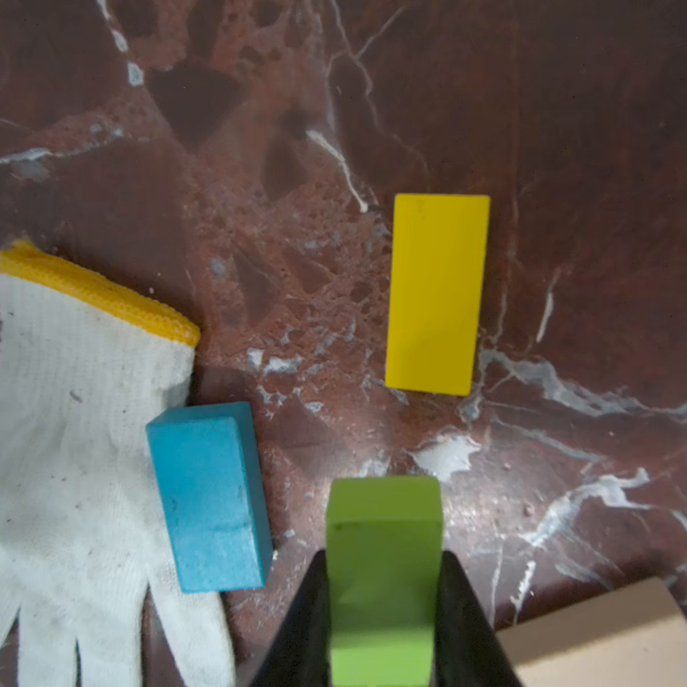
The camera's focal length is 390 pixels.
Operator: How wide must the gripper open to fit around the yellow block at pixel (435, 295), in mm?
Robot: 24 mm
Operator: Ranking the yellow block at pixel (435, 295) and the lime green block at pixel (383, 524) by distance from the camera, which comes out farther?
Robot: the yellow block
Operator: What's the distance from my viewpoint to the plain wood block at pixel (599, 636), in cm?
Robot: 11.7 cm
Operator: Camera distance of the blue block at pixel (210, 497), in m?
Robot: 0.128 m
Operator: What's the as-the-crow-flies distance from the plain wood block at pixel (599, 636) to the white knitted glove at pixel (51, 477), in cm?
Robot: 20.3 cm
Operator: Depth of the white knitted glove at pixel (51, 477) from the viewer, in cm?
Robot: 15.3 cm
